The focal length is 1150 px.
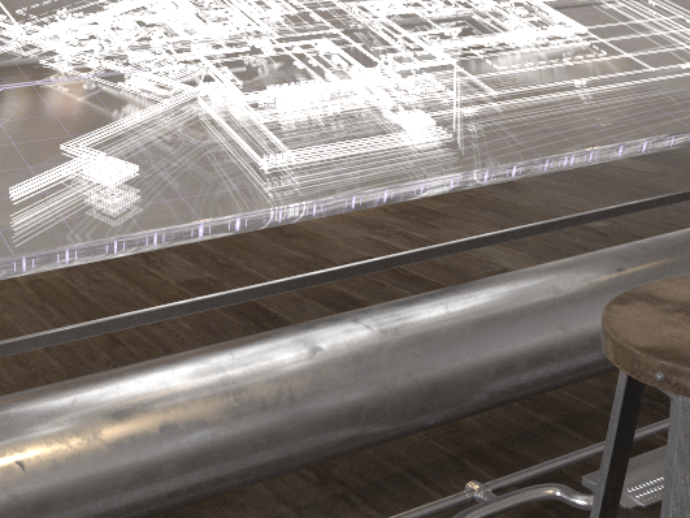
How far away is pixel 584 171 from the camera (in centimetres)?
415

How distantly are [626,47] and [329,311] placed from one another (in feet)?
4.08

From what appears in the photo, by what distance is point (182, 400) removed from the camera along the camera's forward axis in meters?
1.47

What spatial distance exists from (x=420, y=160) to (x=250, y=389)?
39cm

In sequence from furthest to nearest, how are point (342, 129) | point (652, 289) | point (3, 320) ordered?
point (3, 320)
point (342, 129)
point (652, 289)

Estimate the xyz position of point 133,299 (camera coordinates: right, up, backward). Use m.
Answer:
(-0.55, -0.10, -2.97)

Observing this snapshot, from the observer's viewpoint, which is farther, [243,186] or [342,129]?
[342,129]

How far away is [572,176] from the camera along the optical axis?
4.08 metres

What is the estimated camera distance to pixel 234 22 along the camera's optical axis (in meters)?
1.65

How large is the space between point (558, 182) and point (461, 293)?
2.35 meters

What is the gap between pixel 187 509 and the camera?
189 centimetres

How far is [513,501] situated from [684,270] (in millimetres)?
485

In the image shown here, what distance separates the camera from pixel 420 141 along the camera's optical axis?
4.55 feet

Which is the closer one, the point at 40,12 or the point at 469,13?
the point at 40,12

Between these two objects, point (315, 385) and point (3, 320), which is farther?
point (3, 320)

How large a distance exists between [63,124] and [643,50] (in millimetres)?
903

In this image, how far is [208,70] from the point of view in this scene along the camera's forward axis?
4.89 feet

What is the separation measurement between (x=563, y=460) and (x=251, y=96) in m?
0.82

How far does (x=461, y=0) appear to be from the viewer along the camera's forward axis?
1.84 metres

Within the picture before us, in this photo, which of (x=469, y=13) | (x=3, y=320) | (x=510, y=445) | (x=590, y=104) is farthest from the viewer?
(x=3, y=320)

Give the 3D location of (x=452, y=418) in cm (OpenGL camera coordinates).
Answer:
(16, -23, -171)

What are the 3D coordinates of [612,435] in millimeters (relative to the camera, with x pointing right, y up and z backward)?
(291, -191, -1261)

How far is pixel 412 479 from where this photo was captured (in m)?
1.95
